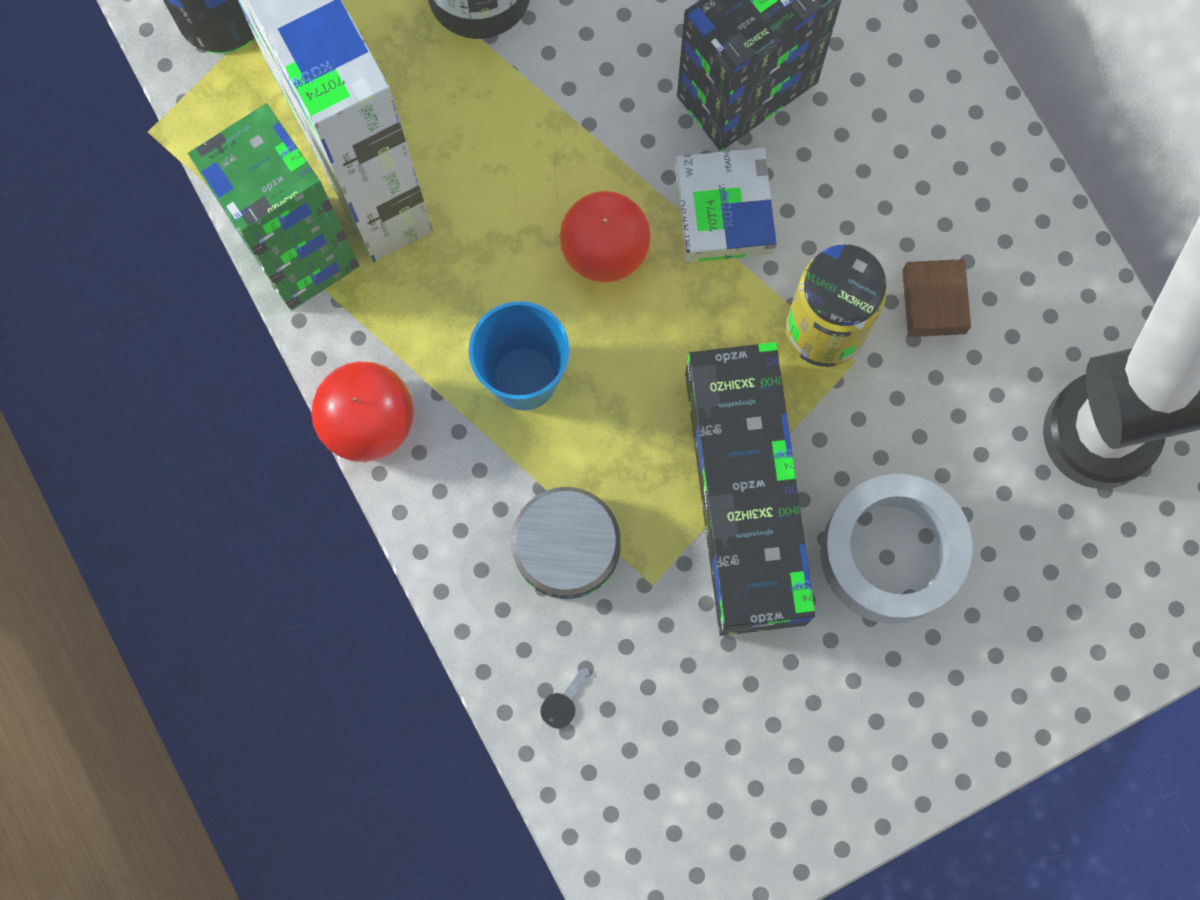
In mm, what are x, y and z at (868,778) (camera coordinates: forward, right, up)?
(1430, 208, -254)

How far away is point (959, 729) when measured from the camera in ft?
4.71

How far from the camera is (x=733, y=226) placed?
1.49m

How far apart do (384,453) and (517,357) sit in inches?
5.43

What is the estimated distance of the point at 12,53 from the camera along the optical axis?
2188 millimetres

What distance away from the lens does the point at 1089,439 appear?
4.680 feet

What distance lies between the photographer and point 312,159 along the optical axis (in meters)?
1.53

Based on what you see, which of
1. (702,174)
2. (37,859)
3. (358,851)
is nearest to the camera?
(37,859)

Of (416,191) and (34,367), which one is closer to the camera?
(416,191)

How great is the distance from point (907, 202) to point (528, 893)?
897 millimetres

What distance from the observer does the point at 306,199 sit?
51.93 inches

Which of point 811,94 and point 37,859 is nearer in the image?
point 37,859

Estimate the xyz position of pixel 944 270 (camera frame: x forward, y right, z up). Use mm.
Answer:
(1483, 276, 144)

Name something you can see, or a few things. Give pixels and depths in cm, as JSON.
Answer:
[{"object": "key", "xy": [562, 703], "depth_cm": 143.9}, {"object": "box", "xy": [748, 489], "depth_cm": 140.1}]

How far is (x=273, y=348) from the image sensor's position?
211.7 cm

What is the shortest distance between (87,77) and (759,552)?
46.87 inches

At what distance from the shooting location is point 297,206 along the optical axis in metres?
1.32

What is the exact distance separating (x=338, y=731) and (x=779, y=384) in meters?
0.83
